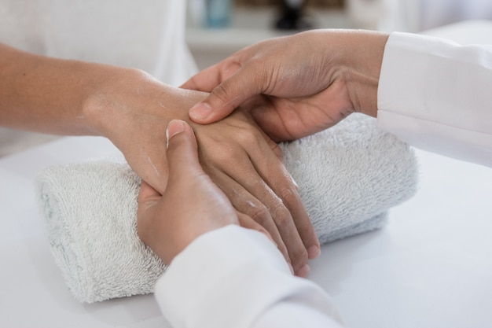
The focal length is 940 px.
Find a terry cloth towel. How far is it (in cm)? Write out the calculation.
Location: (313, 161)
Opposite edges: (49, 240), (414, 164)
Span in the image = √((414 - 49)² + (240 - 164)²) = 373 px
Actual span ≈ 25.0 cm
Depth = focal length × actual span / span in the image = 940 × 25.0 / 373 = 63.0 cm
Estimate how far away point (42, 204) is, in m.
0.633
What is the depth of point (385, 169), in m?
0.672
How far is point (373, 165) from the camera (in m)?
0.669
